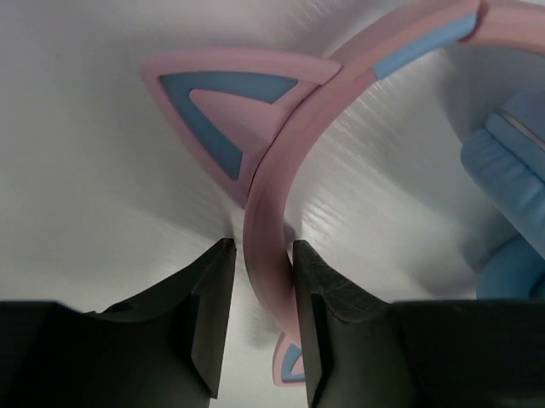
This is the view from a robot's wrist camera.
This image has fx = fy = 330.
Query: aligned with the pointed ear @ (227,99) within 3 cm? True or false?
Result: False.
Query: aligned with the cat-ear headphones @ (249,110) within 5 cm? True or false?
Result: False.
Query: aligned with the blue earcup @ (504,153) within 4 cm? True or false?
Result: False.
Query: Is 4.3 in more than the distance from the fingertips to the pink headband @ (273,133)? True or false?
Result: True.
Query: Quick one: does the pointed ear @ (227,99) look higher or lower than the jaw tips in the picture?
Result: Higher.
